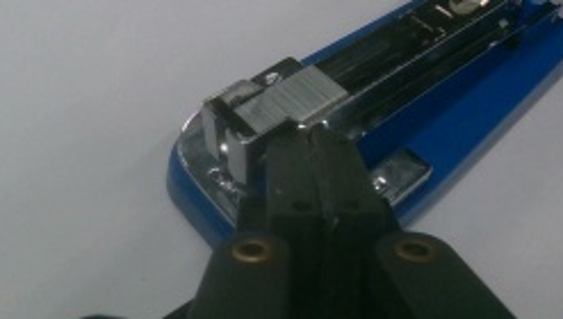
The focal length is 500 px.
Input: Which one is more in the foreground, the surface at x=336, y=185 or the surface at x=434, y=103?
Output: the surface at x=336, y=185
Input: how far away is the surface at x=395, y=208 from the surface at x=400, y=101
[mm]
Output: 26 mm
Input: How far into the scene is the surface at x=400, y=101, counting from the camera (mm)?
Output: 123 mm
Input: I'm trying to tell which is farther from the camera, the surface at x=559, y=55 or the surface at x=395, y=208.
Output: the surface at x=559, y=55
Input: Say how far the surface at x=411, y=53 is from the surface at x=559, y=55. [mm]
Output: 62 mm
Input: Which is the more faraway one, the surface at x=270, y=10 or the surface at x=411, y=53?
Output: the surface at x=270, y=10
Input: How far is the surface at x=434, y=103 located from the surface at x=336, y=185 (mm)?
Output: 64 mm
